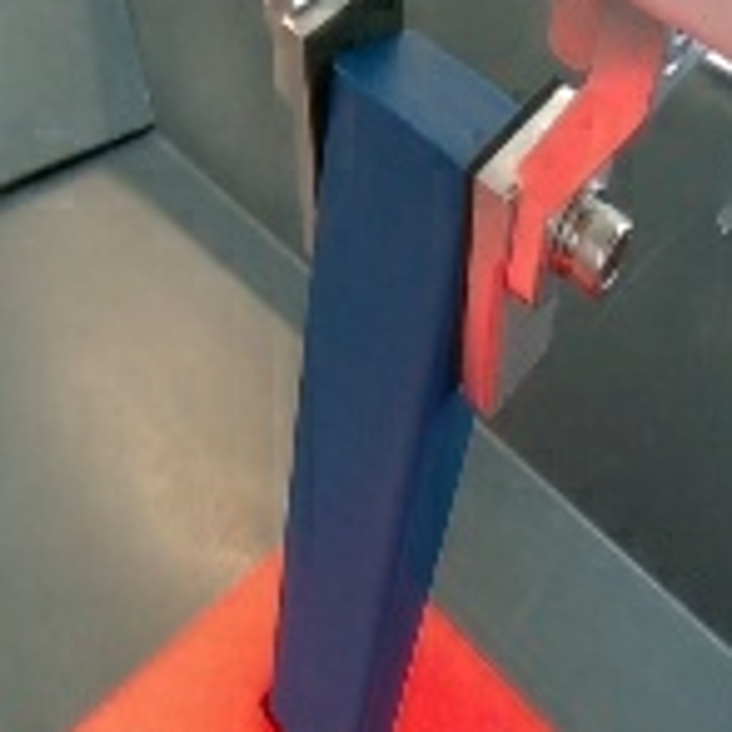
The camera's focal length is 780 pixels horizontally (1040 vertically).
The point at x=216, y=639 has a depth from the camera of 231 millimeters.
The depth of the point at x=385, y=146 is 128 millimeters.
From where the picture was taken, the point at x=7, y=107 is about 435 millimeters away.
